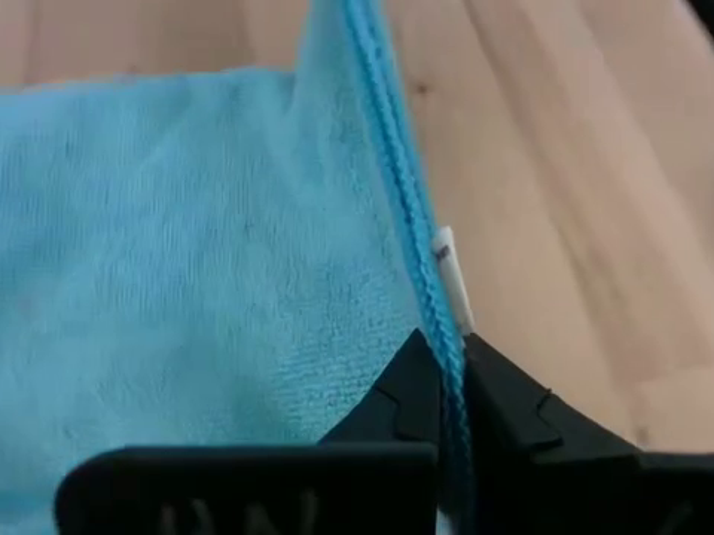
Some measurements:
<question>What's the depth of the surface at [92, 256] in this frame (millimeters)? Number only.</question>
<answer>173</answer>
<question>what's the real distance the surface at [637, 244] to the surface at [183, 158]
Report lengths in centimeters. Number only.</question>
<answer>16.6</answer>
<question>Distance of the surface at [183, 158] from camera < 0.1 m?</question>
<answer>no</answer>
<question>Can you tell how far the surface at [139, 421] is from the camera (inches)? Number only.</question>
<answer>5.9</answer>
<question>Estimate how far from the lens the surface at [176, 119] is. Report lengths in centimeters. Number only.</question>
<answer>19.2</answer>
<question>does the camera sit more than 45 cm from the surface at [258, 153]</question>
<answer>no</answer>
